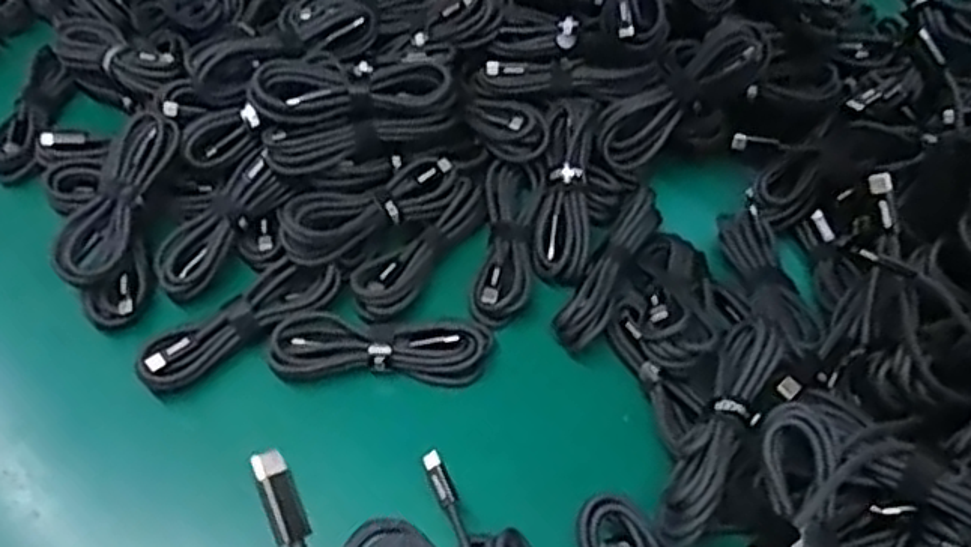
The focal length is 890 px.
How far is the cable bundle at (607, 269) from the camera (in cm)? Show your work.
Opposite edges: (655, 196), (564, 348)
Physical size: about 9.7 cm
Size in the image = sqrt((655 - 564)^2 + (348 - 196)^2) = 177 px
Depth = focal length * physical size / size in the image = 890 * 9.7 / 177 = 48.8 cm
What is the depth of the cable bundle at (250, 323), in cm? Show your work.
Opposite edges: (139, 379), (339, 264)
Physical size: about 12.2 cm
Size in the image = sqrt((339 - 139)^2 + (379 - 264)^2) = 231 px
Depth = focal length * physical size / size in the image = 890 * 12.2 / 231 = 47.0 cm
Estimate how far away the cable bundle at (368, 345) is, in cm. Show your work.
Opposite edges: (268, 345), (489, 352)
Physical size: about 11.6 cm
Size in the image = sqrt((489 - 268)^2 + (352 - 345)^2) = 221 px
Depth = focal length * physical size / size in the image = 890 * 11.6 / 221 = 46.7 cm
